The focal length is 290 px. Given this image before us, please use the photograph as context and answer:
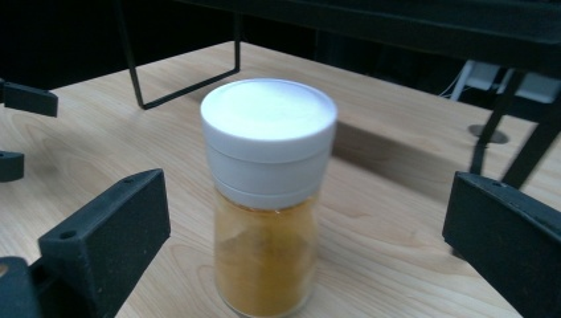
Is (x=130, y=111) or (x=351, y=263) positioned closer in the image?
(x=351, y=263)

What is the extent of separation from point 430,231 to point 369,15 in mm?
146

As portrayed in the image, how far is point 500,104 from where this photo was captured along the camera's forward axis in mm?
246

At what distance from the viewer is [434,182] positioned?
0.236m

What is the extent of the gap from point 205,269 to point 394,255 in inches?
4.61

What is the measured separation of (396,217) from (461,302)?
0.203ft

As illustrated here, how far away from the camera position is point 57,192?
0.688ft

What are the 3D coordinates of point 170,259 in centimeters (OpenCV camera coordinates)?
(-6.6, 6.0, 17.3)

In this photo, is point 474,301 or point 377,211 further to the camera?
point 377,211

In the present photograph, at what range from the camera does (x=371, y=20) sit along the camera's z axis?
142mm

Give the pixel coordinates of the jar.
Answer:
(269, 199)

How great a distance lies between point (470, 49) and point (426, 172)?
5.54 inches

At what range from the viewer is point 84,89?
13.41 inches

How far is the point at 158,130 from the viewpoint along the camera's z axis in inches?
10.97

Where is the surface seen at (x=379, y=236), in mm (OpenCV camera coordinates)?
(66, 51, 192)

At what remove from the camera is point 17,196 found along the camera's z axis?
205 mm

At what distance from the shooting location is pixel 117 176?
227 millimetres

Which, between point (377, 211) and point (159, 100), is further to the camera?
point (159, 100)
